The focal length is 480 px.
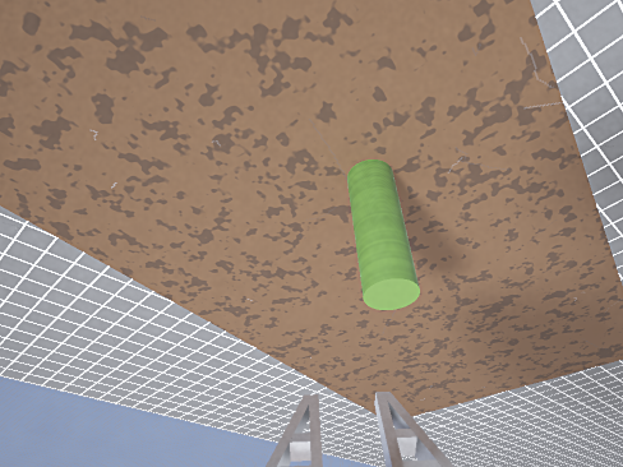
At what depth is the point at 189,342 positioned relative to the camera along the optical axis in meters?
0.356

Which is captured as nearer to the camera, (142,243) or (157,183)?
(157,183)

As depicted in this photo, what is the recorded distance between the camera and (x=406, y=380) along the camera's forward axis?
0.427 m

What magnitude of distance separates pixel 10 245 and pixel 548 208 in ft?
0.971

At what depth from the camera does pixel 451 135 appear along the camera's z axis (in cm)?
22.1

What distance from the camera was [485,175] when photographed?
24.1 centimetres

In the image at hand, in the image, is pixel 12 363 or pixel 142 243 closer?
pixel 142 243

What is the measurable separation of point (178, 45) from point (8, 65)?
2.60 inches

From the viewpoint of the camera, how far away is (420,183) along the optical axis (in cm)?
24.3

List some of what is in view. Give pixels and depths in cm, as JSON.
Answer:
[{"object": "cylinder", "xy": [381, 237], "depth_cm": 19.8}]

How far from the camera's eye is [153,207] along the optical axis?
0.247 m

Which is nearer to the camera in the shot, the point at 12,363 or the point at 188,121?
the point at 188,121

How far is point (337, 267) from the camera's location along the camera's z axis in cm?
29.3

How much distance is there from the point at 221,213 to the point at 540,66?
0.532 feet

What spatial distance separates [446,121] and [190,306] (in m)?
0.201

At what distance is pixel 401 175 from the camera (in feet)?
0.782

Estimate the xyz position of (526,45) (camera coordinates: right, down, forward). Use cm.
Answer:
(8.4, -7.4, 18.9)

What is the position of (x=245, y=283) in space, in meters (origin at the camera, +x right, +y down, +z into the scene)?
(-0.041, 0.032, 0.302)
